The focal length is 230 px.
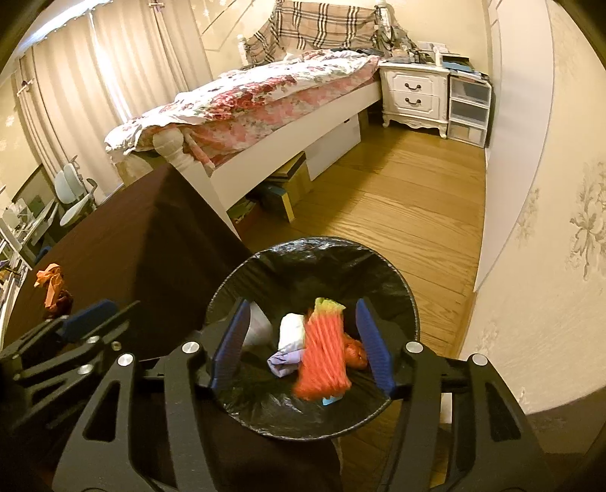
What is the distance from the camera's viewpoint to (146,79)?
1790 millimetres

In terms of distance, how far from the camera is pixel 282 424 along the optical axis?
18.8cm

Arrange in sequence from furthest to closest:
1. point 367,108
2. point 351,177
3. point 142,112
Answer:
1. point 142,112
2. point 367,108
3. point 351,177

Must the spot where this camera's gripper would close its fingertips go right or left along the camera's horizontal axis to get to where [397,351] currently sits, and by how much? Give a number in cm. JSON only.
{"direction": "right", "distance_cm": 3.2}

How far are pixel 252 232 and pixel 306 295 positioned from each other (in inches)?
31.01

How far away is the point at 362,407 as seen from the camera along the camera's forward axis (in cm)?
18.7

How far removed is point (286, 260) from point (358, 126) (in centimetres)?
145.0

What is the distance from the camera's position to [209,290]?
335mm

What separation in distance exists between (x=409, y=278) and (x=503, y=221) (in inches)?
15.42

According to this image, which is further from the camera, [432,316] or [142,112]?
[142,112]

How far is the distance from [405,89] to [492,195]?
1083mm

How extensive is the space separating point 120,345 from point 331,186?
47.95 inches

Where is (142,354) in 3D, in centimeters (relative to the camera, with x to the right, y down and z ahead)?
(-13.1, 8.9, 14.0)

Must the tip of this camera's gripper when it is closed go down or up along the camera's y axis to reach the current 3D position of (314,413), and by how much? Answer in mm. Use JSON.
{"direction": "down", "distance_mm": 141}

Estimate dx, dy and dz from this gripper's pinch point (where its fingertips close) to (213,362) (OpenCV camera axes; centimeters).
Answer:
(-3.1, 0.3, -6.2)

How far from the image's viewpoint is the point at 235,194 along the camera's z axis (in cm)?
85.1

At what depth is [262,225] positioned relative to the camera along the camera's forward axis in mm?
1107

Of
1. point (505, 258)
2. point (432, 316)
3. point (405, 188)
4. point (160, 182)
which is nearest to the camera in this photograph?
point (160, 182)

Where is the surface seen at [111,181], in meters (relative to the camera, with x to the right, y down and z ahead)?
(-2.308, -0.759, 2.019)

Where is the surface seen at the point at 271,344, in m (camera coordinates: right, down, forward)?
(-0.048, 0.148, 0.323)

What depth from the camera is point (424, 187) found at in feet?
3.558

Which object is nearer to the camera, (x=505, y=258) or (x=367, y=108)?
(x=505, y=258)

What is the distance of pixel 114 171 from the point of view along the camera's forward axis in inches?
79.05

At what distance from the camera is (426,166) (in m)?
1.200

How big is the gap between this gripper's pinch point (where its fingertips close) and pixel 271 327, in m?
0.235

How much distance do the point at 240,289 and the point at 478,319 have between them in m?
0.577

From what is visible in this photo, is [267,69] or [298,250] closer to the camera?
[298,250]
